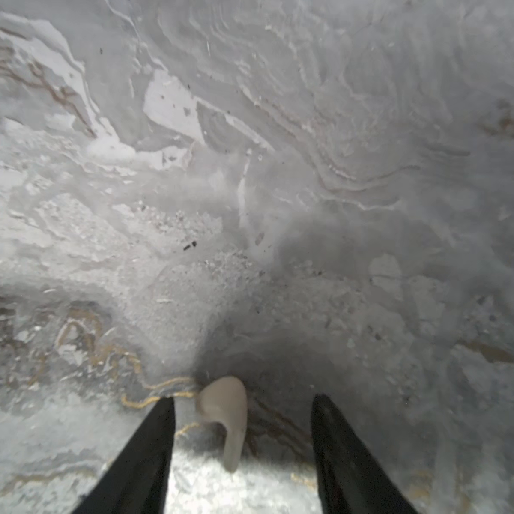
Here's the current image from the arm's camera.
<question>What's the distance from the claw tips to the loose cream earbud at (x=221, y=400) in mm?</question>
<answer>About 13 millimeters.</answer>
